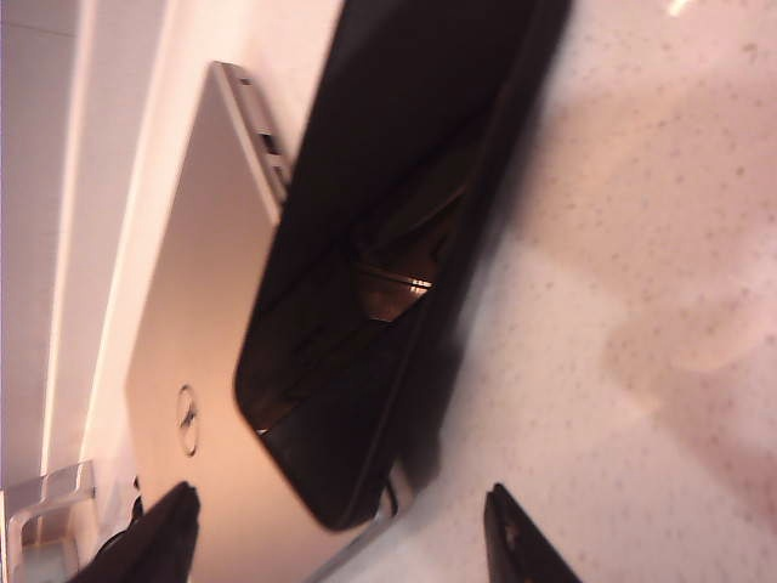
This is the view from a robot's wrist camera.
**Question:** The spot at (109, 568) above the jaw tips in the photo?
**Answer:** no

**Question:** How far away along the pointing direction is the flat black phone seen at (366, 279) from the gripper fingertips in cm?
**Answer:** 8.6 centimeters

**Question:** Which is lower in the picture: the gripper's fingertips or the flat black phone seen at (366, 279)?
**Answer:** the gripper's fingertips

